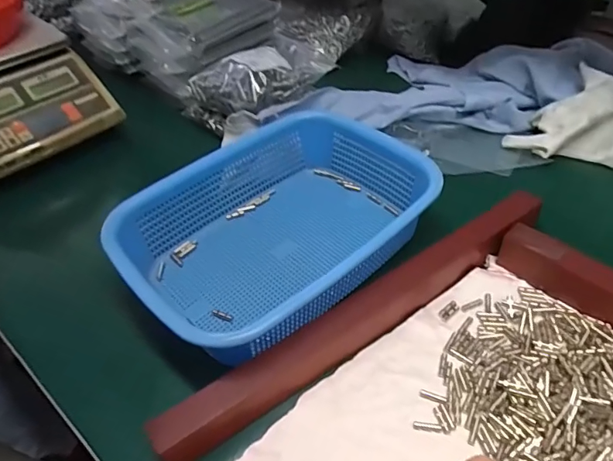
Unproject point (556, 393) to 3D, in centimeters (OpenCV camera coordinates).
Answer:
(18.6, 12.2, 33.2)

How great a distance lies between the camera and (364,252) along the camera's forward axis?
36.9 cm

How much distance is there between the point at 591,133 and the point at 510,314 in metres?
0.273

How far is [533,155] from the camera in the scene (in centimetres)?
55.0

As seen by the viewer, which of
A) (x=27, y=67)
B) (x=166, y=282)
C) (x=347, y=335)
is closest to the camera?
(x=347, y=335)

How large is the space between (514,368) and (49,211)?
0.635 meters

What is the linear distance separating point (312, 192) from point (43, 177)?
0.364m

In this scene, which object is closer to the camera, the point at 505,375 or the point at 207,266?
the point at 505,375

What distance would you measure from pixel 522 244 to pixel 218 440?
301 millimetres

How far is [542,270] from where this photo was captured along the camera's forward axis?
0.399m

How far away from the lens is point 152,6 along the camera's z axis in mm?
668

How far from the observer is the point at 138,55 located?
722mm

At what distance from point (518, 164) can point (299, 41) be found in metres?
0.412

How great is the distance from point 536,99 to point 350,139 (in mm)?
257

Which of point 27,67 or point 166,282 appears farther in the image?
point 27,67

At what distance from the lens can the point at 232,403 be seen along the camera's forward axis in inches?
13.04

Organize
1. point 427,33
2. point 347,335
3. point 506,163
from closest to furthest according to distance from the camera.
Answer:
point 347,335, point 506,163, point 427,33

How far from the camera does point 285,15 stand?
0.820 metres

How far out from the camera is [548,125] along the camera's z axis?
1.783 ft

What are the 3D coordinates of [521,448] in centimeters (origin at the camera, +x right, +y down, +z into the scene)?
(15.1, 15.4, 31.1)

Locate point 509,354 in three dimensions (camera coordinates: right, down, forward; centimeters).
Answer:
(16.5, 10.1, 36.5)

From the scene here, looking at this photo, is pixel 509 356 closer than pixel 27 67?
Yes

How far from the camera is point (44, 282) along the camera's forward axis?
747 millimetres
